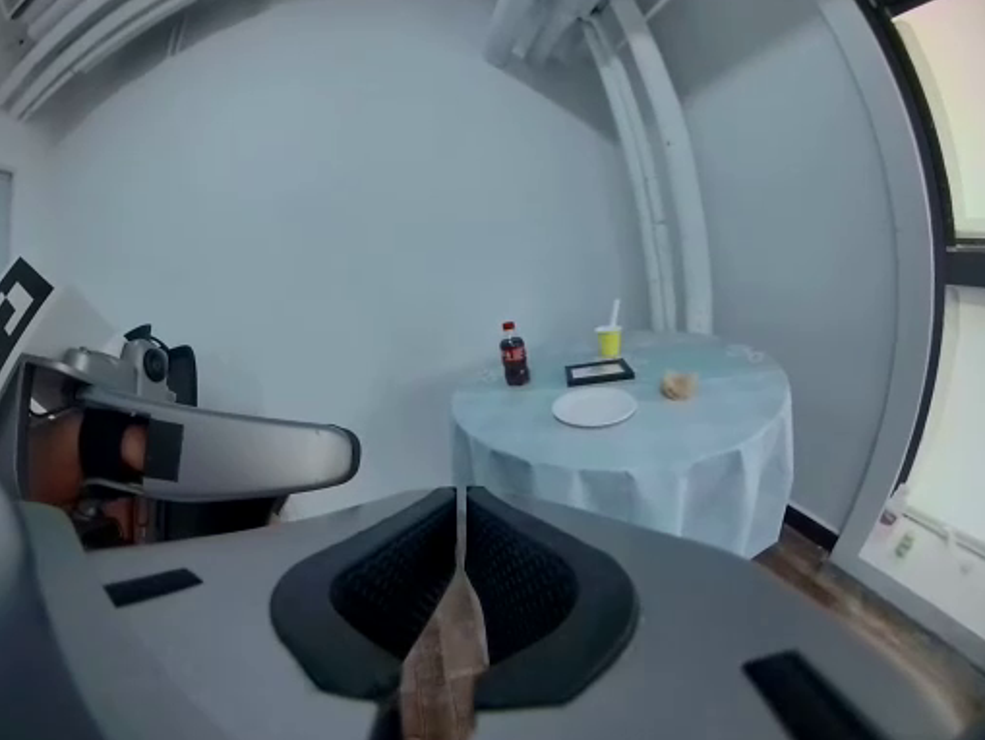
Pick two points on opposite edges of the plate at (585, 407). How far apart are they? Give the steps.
Actual span: about 15.4 cm
Edge pixels: (552, 407), (635, 407)
Span in pixels = 635 - 552 = 83 px
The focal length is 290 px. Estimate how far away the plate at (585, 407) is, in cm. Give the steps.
Distance = focal length * actual span / span in pixels = 290 * 15.4 / 83 = 53.8 cm
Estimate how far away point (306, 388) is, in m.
1.14
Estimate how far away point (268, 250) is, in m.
1.02
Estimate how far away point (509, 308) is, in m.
1.20
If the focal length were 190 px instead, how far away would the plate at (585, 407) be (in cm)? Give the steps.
Distance = focal length * actual span / span in pixels = 190 * 15.4 / 83 = 35.3 cm
